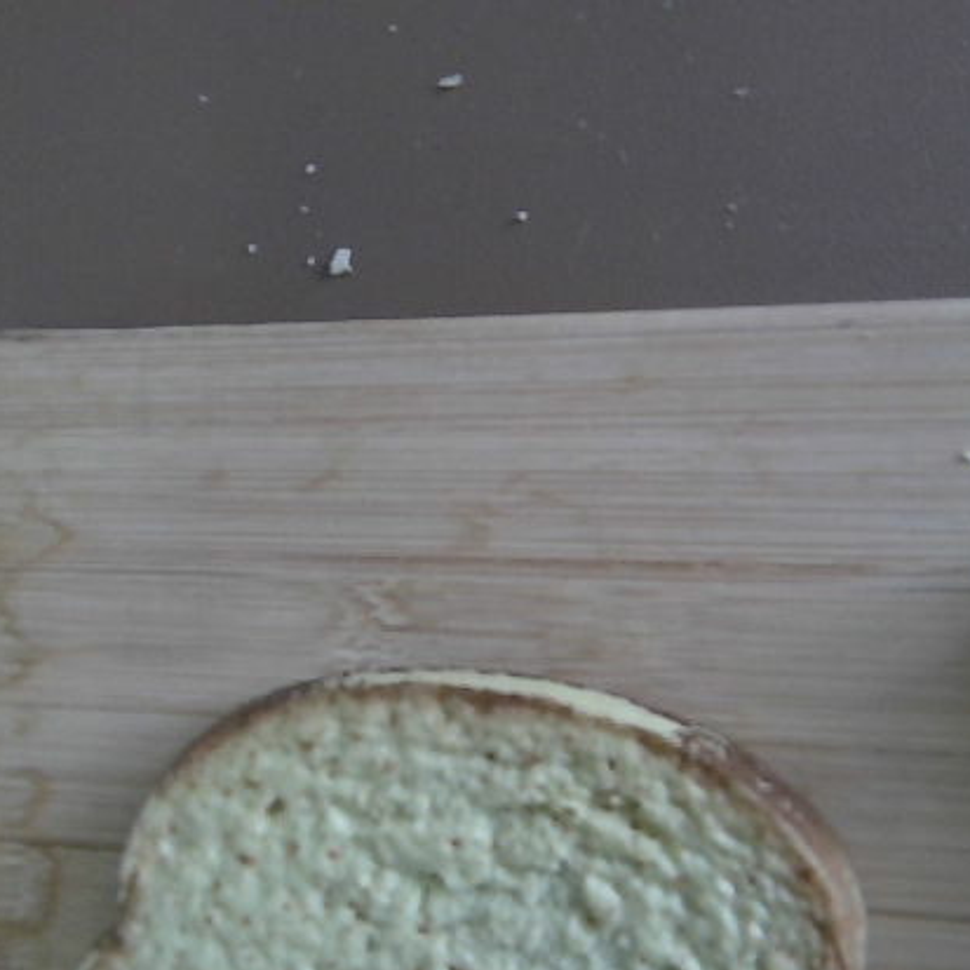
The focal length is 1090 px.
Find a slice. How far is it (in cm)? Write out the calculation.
Location: (499, 898)
Endpoints: (123, 899), (858, 899)
Span in pixels = 858 - 123 = 735 px
Actual span ≈ 10.4 cm
Distance from the camera = focal length × actual span / span in pixels = 1090 × 10.4 / 735 = 15.4 cm
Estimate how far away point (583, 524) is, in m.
0.17
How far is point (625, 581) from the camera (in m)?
0.17
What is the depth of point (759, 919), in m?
0.14
